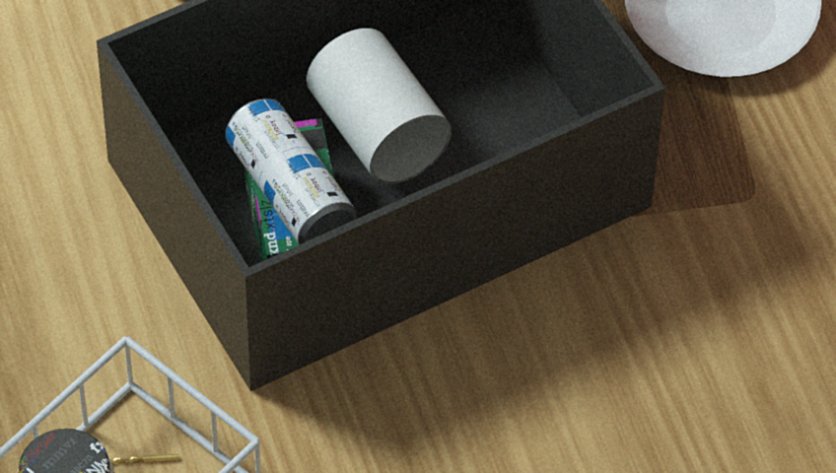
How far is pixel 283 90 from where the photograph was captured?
3171 millimetres

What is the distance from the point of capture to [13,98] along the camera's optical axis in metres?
3.167

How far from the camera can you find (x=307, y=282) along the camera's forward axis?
2918 millimetres

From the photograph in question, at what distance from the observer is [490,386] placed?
9.883ft

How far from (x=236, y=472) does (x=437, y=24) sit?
0.479m

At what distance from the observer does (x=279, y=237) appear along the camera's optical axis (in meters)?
2.999

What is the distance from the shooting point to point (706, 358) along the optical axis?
9.943ft

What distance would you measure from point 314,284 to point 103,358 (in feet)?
0.585

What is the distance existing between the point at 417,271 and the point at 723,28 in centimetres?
40.2

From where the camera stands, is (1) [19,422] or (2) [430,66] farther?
(2) [430,66]

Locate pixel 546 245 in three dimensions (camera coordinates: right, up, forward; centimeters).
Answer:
(10.7, -0.8, 307.1)

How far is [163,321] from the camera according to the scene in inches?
119.80

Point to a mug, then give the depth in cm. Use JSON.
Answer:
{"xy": [379, 105], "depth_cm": 302.4}

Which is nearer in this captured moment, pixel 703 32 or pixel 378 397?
pixel 378 397

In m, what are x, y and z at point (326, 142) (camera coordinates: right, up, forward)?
(-0.077, 0.080, 3.141)

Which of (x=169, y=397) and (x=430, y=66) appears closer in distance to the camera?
(x=169, y=397)

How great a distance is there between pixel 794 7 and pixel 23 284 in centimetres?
71.3

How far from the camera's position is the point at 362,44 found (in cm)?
306.2
